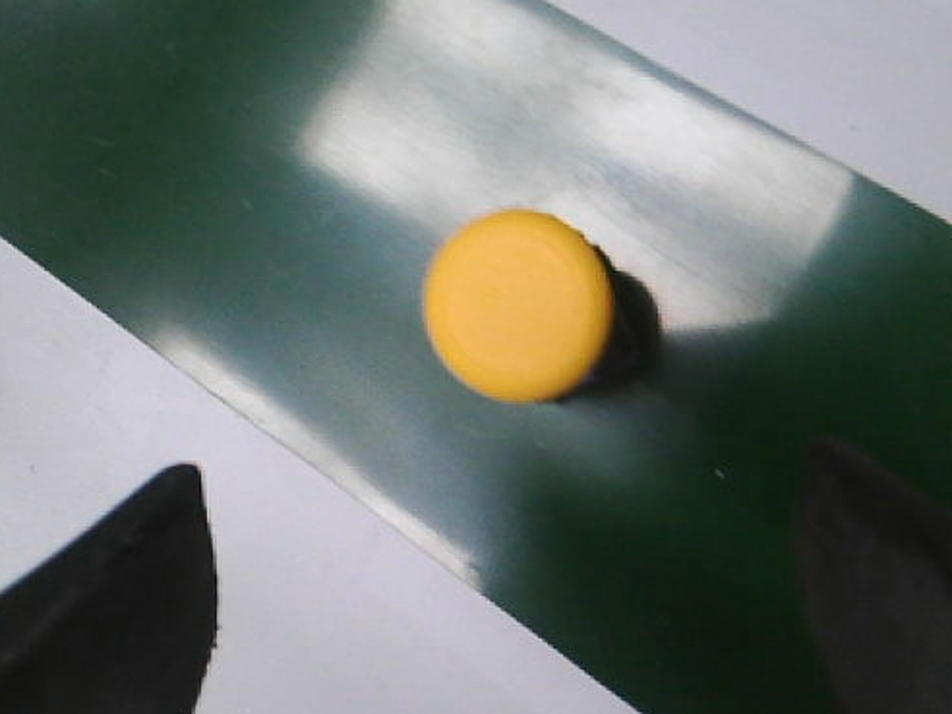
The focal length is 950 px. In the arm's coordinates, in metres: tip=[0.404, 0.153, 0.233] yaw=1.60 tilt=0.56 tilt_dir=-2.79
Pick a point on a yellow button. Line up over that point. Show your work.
Yellow button: pixel (515, 289)
Spot straight below the gripper: (619, 475)
Offset right in the image ≈ -0.008 m
Offset up in the image ≈ 0.036 m
Image right, in the arm's axes = (cos(yaw), sin(yaw)) = (cos(1.60), sin(1.60)) = (-0.029, 1.000)
Image up, in the arm's axes = (-sin(yaw), cos(yaw)) = (-1.000, -0.029)
Move = offset right × image right + offset up × image up = -0.008 × (-0.029, 1.000) + 0.036 × (-1.000, -0.029) = (-0.036, -0.009) m
Target = tip + move = (0.404, 0.153) + (-0.036, -0.009) = (0.368, 0.144) m
Distance to move = √((-0.036)² + (-0.009)²) = 0.037 m
Already lined up (within 0.02 m)? 0.037 ≥ 0.02, so no
